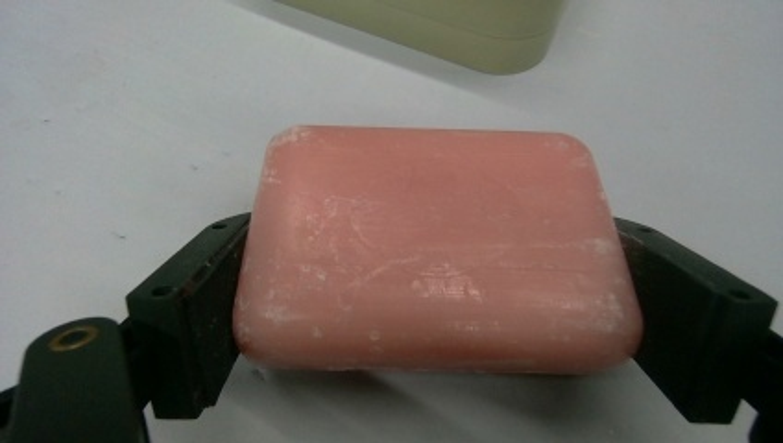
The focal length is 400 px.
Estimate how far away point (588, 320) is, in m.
0.065
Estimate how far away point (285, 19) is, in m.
0.153
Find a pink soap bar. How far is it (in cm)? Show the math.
Location: (436, 259)
Opposite edges: (245, 246), (622, 253)
Span in the image = sqrt((622 - 245)**2 + (253 - 246)**2) = 377 px
Actual span ~ 6.8 cm
Depth = focal length * actual span / span in the image = 400 * 6.8 / 377 = 7.2 cm
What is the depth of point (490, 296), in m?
0.066
